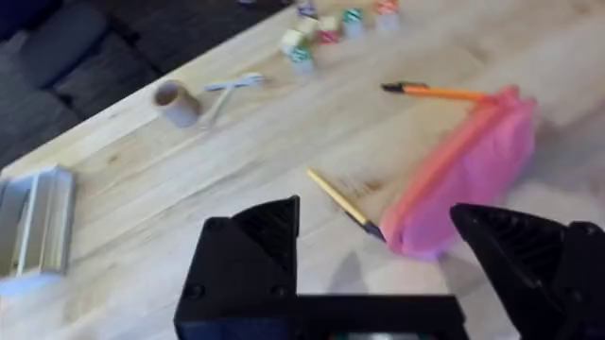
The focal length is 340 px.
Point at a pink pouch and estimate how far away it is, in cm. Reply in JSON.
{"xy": [467, 173], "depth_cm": 37.6}
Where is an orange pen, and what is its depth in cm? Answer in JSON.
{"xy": [414, 89], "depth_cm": 51.6}
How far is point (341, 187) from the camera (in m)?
0.482
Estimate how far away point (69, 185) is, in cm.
59.4
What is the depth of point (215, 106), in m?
0.602
